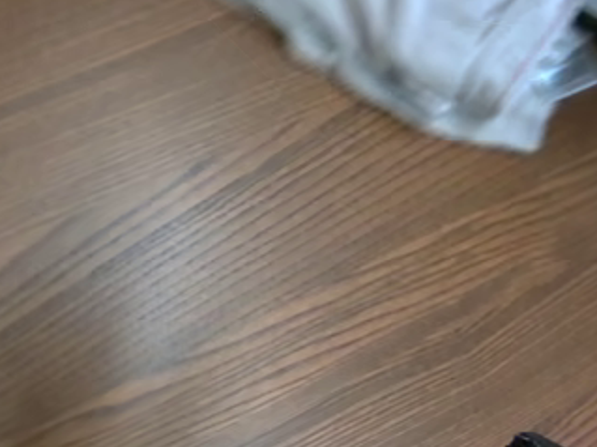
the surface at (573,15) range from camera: 18.6 inches
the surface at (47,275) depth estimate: 15.5 inches
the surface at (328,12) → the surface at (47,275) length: 10.6 inches
